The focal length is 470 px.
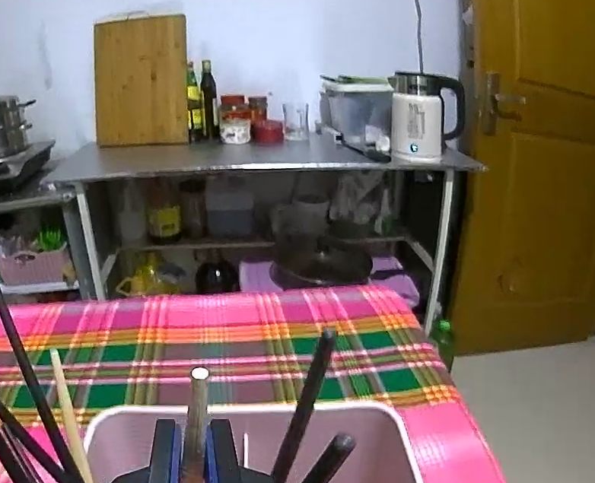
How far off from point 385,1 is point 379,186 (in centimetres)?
67.0

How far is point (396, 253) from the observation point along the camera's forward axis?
5.387 ft

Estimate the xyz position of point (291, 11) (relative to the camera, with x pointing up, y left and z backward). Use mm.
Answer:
(784, -18, -1469)

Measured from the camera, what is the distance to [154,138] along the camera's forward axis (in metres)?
1.473

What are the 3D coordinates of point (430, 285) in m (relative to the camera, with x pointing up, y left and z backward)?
(-0.124, -0.420, -1.428)

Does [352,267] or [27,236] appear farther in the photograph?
[352,267]

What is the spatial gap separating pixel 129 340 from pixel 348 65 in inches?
53.10

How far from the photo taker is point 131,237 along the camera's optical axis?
1.491 metres

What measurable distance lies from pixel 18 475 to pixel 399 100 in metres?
1.240

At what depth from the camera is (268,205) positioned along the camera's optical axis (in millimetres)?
1605

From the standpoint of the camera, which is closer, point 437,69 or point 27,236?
point 27,236

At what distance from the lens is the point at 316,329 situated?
53.4 cm

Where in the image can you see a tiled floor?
(593, 356)

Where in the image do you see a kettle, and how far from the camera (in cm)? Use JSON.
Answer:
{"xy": [418, 115], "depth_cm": 119.3}

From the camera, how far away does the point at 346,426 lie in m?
0.220

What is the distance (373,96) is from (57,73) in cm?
104.8

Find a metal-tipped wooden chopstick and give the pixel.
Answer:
(197, 416)

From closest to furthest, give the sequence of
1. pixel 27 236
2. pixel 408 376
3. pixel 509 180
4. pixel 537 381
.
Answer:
pixel 408 376
pixel 27 236
pixel 509 180
pixel 537 381

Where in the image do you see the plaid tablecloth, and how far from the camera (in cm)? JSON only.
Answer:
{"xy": [228, 340], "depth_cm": 50.6}

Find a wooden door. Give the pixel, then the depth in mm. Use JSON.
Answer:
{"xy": [539, 96], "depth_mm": 1314}

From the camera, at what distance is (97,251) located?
1.234 meters

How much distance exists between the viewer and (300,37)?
4.931 ft
